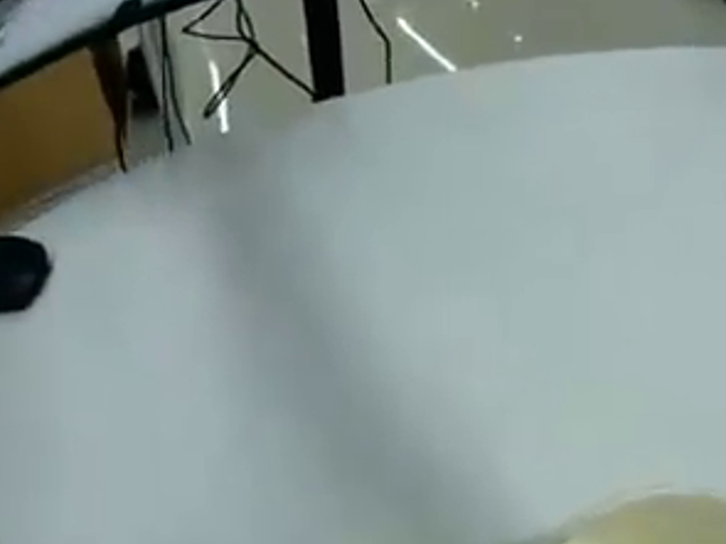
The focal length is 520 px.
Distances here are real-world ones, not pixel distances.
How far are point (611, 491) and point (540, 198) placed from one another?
0.213 metres

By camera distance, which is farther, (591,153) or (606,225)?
(591,153)

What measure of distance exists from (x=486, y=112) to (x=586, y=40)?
6.960 ft

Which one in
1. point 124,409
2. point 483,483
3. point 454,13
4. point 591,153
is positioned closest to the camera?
point 483,483

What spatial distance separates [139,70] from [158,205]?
5.880ft

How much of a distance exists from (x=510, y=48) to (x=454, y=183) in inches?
77.54

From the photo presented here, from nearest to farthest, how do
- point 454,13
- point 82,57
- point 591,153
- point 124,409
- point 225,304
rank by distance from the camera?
point 124,409 → point 225,304 → point 591,153 → point 82,57 → point 454,13

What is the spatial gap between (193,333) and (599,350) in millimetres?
241

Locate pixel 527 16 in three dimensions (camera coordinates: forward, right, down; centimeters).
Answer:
(226.9, 75.5, -131.1)

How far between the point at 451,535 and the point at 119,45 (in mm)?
2239

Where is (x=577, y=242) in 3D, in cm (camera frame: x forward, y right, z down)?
(32.3, 14.1, -2.2)

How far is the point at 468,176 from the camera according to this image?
373 millimetres

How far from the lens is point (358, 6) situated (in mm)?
2405

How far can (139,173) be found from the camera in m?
0.419

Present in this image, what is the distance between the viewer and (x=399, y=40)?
6.891ft

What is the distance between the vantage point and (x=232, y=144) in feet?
1.400

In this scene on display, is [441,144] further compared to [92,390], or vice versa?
[441,144]

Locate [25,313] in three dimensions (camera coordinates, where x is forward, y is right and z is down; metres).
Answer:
(0.332, -0.260, 0.021)

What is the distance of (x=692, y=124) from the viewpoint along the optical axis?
0.418 m

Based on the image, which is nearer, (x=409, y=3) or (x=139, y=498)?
(x=139, y=498)

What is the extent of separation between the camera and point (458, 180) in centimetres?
37.0

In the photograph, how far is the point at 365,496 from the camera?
0.231 m

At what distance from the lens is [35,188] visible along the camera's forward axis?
1.608 metres
